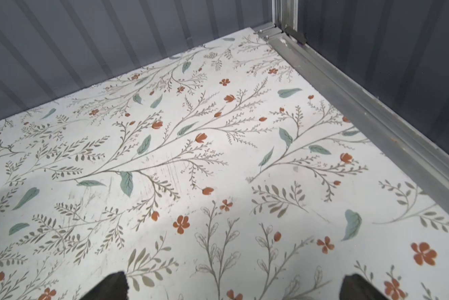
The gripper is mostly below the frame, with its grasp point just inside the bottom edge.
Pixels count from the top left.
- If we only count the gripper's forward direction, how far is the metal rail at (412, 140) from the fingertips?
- 174 mm
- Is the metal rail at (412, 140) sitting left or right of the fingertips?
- Right
